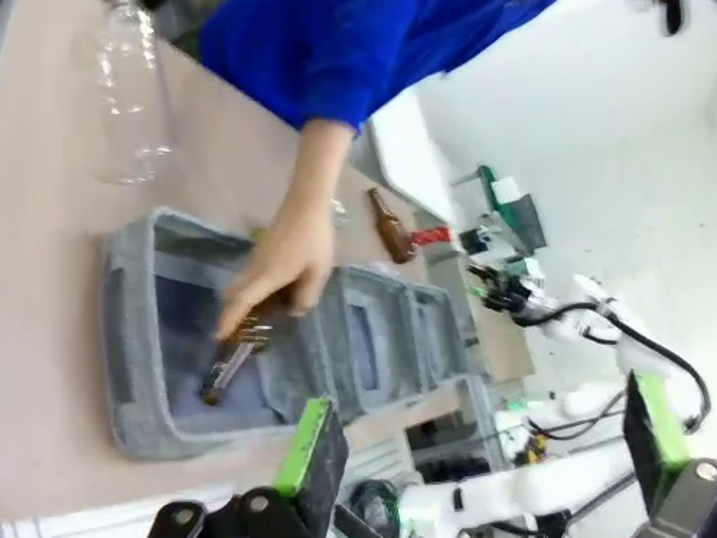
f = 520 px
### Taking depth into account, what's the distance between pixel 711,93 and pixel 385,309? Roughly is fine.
326 cm

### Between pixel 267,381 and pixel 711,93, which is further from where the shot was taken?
Pixel 711,93

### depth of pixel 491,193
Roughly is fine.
235 cm

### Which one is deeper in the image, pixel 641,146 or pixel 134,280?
Pixel 641,146

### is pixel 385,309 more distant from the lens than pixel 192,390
Yes

